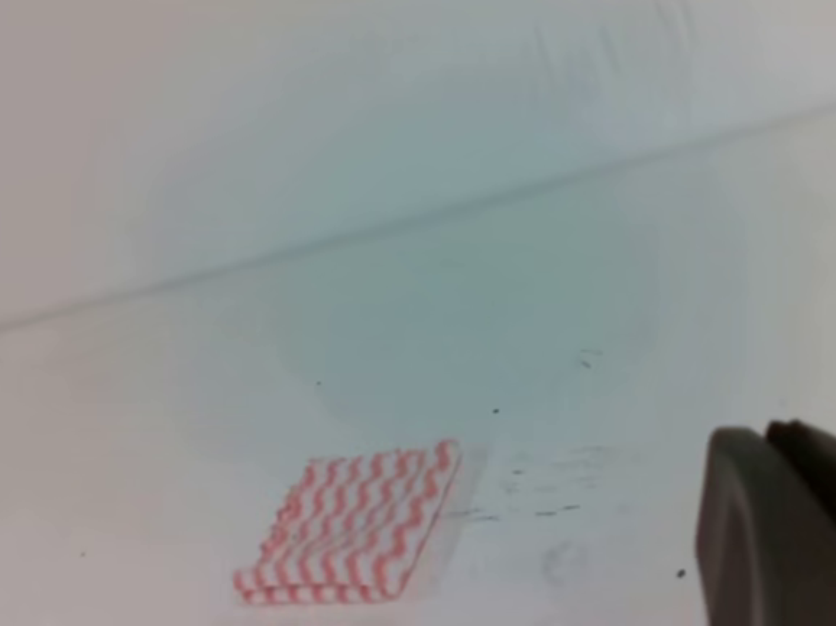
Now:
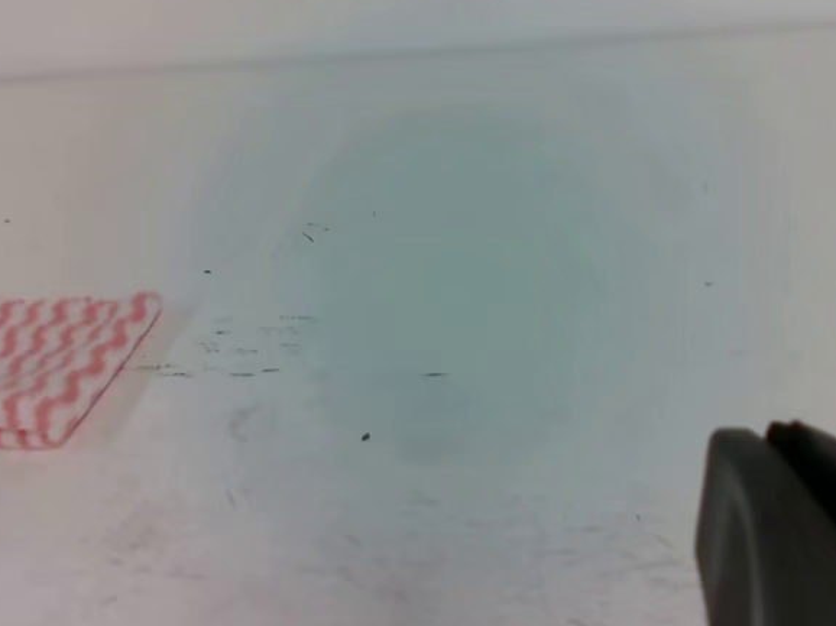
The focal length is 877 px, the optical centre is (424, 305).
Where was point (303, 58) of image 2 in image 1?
[550, 187]
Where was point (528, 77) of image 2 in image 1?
[782, 162]
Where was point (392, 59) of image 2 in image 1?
[636, 171]
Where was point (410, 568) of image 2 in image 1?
out of view
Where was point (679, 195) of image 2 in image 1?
out of view
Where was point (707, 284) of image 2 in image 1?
out of view
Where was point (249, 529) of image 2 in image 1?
out of view
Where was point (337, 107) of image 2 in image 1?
[590, 229]
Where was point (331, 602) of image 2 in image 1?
out of view
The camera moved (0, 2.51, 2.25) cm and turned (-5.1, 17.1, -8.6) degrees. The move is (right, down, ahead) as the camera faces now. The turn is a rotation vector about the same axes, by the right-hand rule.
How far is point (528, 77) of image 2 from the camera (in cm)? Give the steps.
Match in image 1: (782, 162)
Lens distortion: small
With the camera's turn undone = (782, 162) rotated by (5.1, -17.1, 8.6) degrees = (528, 127)
Shift in y = 127 - 77 = 50 px
Pixels from centre = 127 - 305 = -178 px
Depth = (focal length * move down - pixels from centre * move ahead) / shift = (877 * 2.51 - (-178) * 2.25) / 50 = (2201.27 - (-400.5)) / 50 = 2601.77 / 50 = 52.0 cm
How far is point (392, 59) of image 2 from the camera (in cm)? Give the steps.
Match in image 1: (636, 171)
Lens distortion: small
With the camera's turn undone = (636, 171) rotated by (5.1, -17.1, 8.6) degrees = (395, 108)
Shift in y = 108 - 59 = 49 px
Pixels from centre = 108 - 305 = -197 px
Depth = (focal length * move down - pixels from centre * move ahead) / shift = (877 * 2.51 - (-197) * 2.25) / 49 = (2201.27 - (-443.25)) / 49 = 2644.52 / 49 = 54.0 cm
